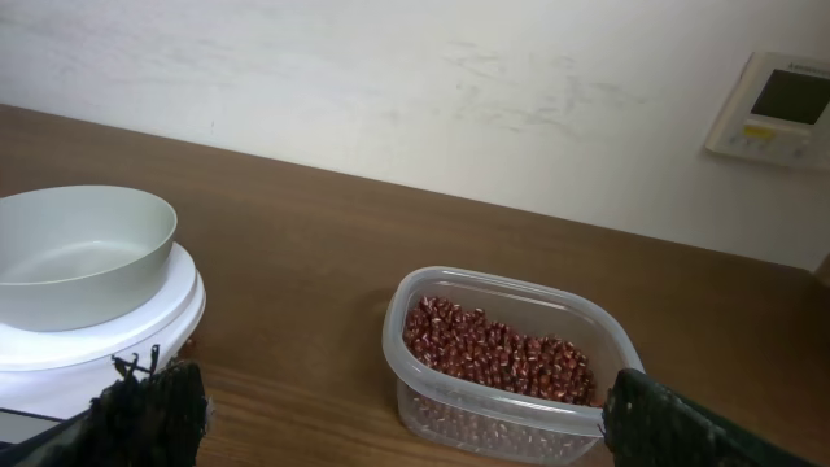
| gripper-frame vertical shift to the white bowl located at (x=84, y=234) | Down by 0.060 meters |
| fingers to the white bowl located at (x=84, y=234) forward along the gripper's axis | 0.211 meters |
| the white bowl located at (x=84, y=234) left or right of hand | Left |
